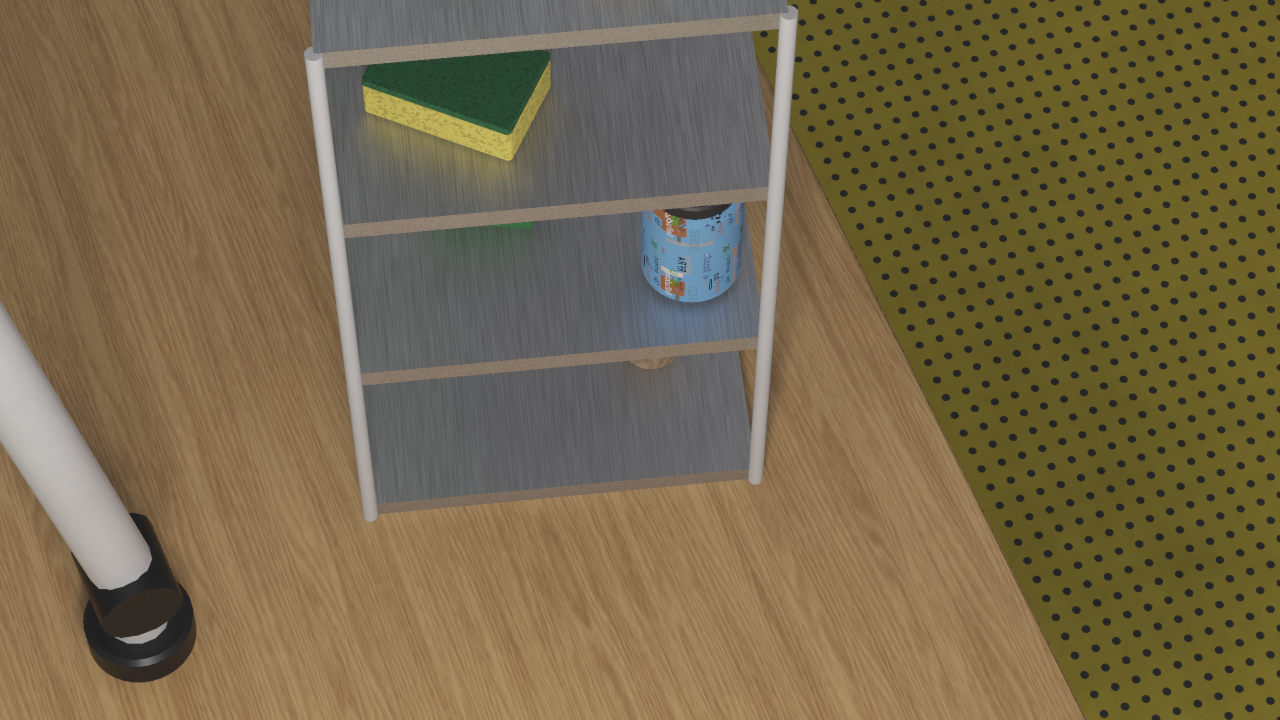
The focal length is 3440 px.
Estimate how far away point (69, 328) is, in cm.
279.6
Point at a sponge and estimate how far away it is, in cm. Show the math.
Pixel: (463, 97)
Edge pixels: (383, 116), (541, 103)
Size in pixels = √((541 − 383)² + (116 − 103)²) = 159 px
True size ≈ 11.1 cm
Depth = focal length × true size / size in pixels = 3440 × 11.1 / 159 = 240.2 cm
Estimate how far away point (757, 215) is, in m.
2.858
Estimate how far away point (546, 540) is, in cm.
269.7
